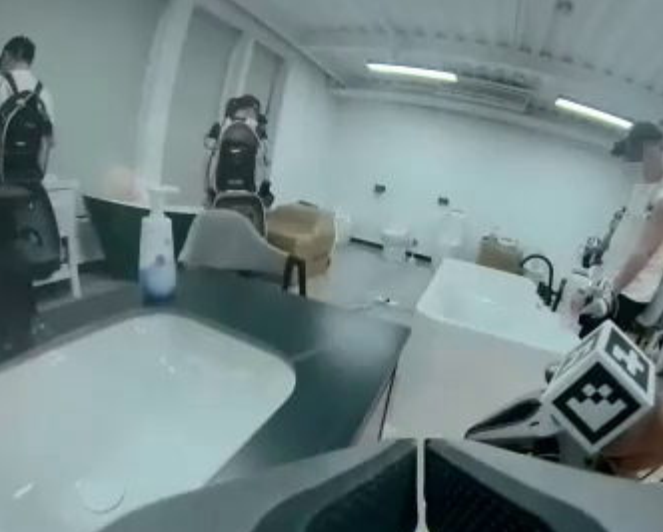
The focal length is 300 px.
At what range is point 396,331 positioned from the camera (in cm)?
49.4

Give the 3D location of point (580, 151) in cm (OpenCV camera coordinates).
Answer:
(357.5, -184.2, 337.8)

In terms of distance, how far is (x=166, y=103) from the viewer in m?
2.694

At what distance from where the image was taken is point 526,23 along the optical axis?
80.81 inches

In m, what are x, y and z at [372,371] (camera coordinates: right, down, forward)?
(0.049, 0.136, 0.374)

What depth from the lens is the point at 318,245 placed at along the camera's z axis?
3.082 meters

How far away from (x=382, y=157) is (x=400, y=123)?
23.73 inches

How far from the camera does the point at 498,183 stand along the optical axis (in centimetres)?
399.1

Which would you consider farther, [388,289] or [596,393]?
[388,289]

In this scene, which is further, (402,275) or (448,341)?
(402,275)

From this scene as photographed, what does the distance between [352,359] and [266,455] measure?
18.7cm

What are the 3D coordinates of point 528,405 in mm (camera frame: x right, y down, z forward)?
(202, 149, 253)

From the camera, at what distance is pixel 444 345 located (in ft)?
3.548

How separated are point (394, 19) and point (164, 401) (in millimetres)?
3843

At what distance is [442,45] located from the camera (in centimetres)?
286.3

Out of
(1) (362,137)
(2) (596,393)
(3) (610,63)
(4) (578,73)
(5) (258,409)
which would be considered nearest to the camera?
(2) (596,393)

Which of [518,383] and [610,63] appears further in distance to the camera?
[610,63]

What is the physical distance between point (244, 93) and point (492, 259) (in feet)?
12.995

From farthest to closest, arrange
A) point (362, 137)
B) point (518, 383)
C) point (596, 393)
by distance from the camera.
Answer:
1. point (362, 137)
2. point (518, 383)
3. point (596, 393)

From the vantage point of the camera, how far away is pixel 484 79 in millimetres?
3252

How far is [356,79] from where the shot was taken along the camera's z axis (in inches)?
171.68

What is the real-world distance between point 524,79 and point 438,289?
3.477 metres

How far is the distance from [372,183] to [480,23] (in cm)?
277.2
